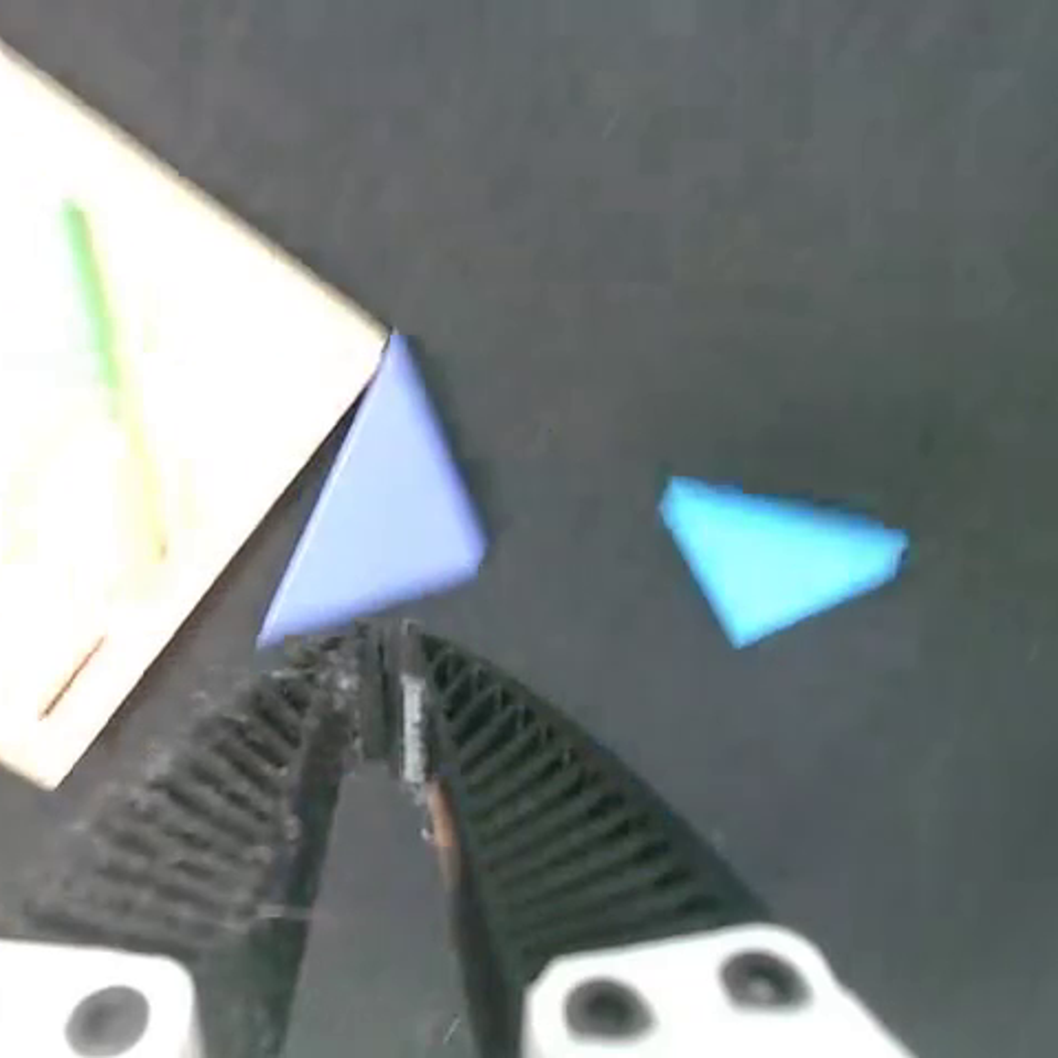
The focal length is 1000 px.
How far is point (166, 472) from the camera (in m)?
0.199
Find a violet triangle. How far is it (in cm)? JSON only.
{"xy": [386, 516], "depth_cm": 20.2}
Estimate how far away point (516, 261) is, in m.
0.186
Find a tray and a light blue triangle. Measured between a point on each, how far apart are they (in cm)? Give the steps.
Tray: pixel (173, 578), depth: about 20.6 cm
Light blue triangle: pixel (774, 556), depth: about 20.5 cm
Gap in the image plane: about 12.3 cm
Depth gap = 20.6 - 20.5 = 0.1 cm
Distance = sqrt(gap in the image plane^2 + depth gap^2) = sqrt(12.3^2 + 0.1^2) = 12.3 cm
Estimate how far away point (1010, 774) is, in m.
0.228
